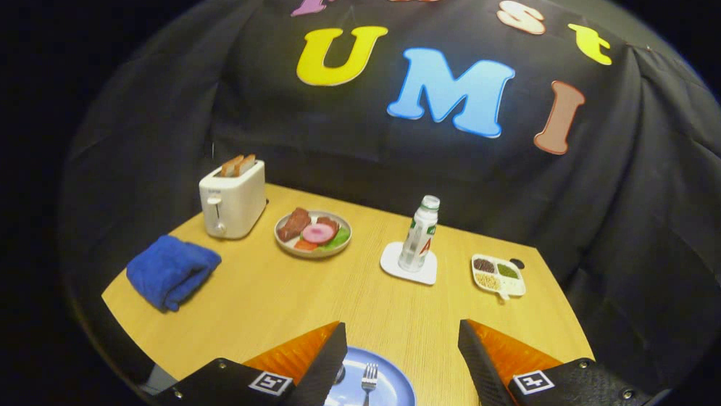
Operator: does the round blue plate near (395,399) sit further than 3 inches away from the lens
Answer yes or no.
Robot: Yes
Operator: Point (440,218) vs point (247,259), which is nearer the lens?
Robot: Point (247,259)
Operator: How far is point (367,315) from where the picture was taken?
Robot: Roughly 14.5 inches
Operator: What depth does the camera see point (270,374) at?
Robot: Roughly 2.5 inches
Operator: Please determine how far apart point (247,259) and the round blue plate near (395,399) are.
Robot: Roughly 16.2 inches
